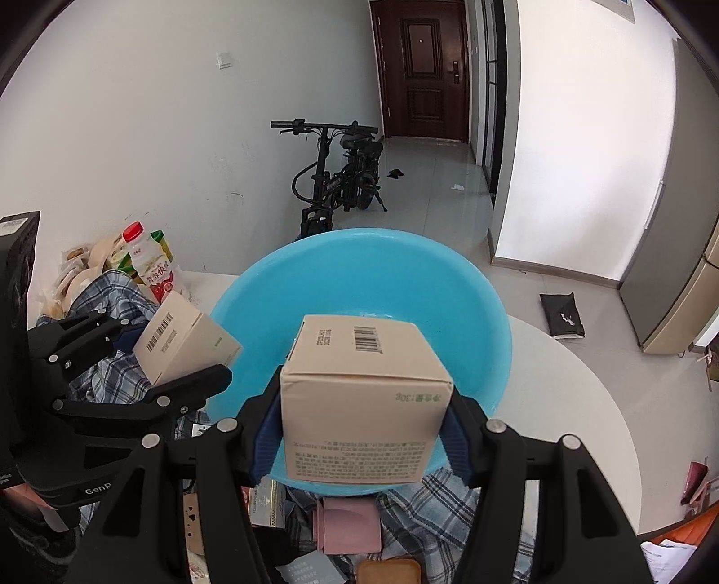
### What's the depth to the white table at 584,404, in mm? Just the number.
258

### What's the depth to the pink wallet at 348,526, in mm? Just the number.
192

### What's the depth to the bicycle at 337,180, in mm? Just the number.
1413

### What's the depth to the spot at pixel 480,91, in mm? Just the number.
2043

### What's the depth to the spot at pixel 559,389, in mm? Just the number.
284

